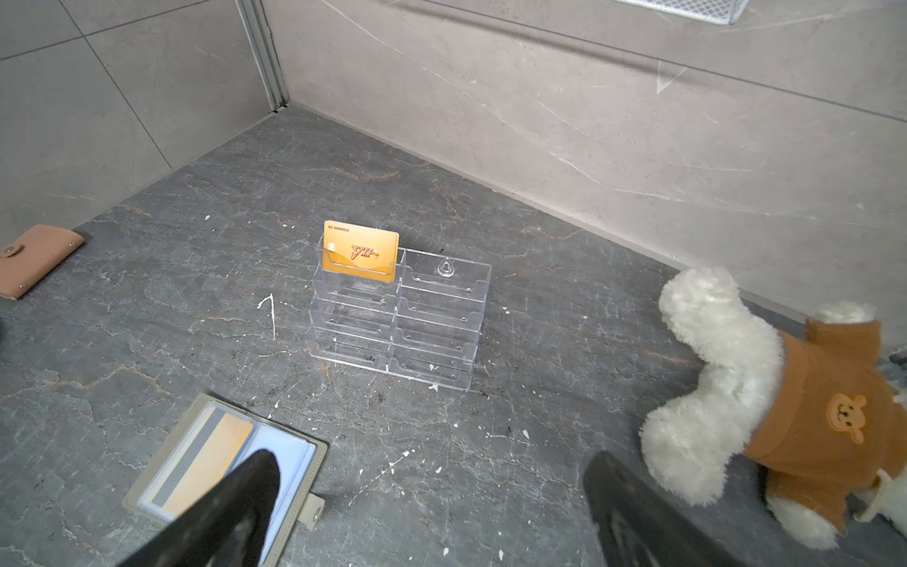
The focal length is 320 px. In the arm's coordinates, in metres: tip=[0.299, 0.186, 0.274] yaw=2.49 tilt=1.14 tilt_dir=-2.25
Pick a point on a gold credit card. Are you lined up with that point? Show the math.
Gold credit card: pixel (360, 249)
Spot straight below the gripper: (423, 526)
Offset right in the image ≈ -0.084 m
Offset up in the image ≈ 0.238 m
Image right, in the arm's axes = (cos(yaw), sin(yaw)) = (cos(2.49), sin(2.49)) = (-0.795, 0.606)
Image up, in the arm's axes = (-sin(yaw), cos(yaw)) = (-0.606, -0.795)
Move = offset right × image right + offset up × image up = -0.084 × (-0.795, 0.606) + 0.238 × (-0.606, -0.795) = (-0.077, -0.240) m
Target = tip + move = (0.299, 0.186) + (-0.077, -0.240) = (0.222, -0.054) m
Distance to move = √((-0.077)² + (-0.240)²) = 0.252 m
Lined up (within 0.02 m)? 0.252 ≥ 0.02, so no
